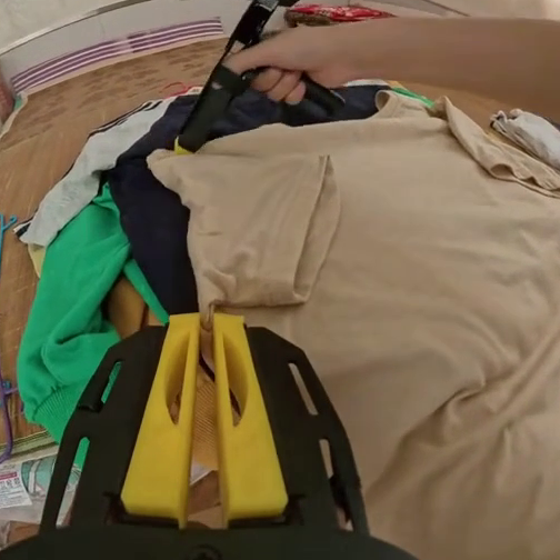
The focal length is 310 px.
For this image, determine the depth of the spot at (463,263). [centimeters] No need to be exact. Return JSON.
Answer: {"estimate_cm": 25}
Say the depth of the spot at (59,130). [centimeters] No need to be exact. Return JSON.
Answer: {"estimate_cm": 78}
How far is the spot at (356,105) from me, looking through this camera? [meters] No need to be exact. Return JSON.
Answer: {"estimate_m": 0.48}
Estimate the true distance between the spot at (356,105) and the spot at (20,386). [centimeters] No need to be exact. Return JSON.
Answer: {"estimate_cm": 58}
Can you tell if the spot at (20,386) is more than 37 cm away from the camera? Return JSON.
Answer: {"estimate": false}
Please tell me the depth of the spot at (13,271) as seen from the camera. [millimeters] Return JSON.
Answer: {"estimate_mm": 364}
